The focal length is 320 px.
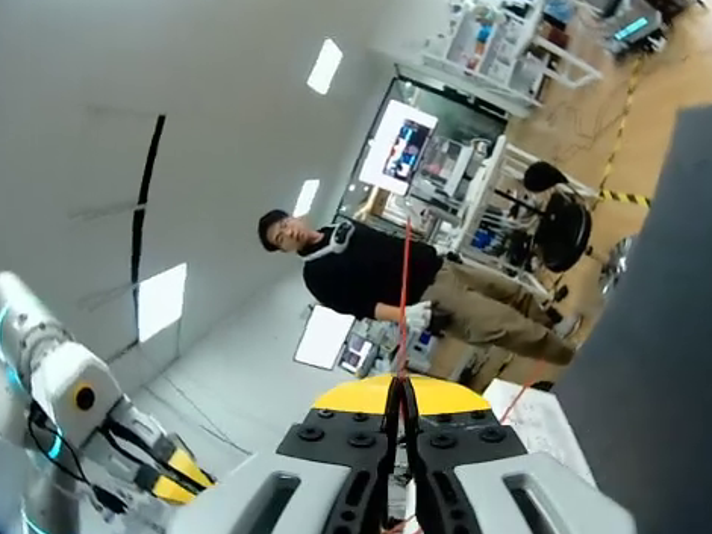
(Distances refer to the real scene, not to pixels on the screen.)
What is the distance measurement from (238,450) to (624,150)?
11.989 feet

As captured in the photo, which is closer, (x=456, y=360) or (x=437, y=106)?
(x=456, y=360)

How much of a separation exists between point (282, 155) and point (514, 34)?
11.550ft

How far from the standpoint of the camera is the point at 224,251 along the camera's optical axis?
320.9cm

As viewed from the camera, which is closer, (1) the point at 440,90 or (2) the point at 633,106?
(2) the point at 633,106

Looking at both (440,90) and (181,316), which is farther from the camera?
(440,90)

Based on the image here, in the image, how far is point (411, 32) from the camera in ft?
11.845

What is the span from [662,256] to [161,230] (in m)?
2.595

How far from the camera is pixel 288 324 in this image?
436.2 centimetres

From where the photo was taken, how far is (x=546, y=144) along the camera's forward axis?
2.740 m

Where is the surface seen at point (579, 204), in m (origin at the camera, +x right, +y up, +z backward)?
(0.926, 0.247, -1.078)

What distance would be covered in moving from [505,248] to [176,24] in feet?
10.190

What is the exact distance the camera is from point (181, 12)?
1142mm

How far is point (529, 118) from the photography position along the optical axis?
359.4cm

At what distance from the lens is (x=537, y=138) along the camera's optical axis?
3.085m

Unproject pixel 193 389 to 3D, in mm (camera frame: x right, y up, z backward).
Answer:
(-1656, -1237, -2738)

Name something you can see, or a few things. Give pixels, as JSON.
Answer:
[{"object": "red tape", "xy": [405, 286]}]

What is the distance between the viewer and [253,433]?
2.574 meters
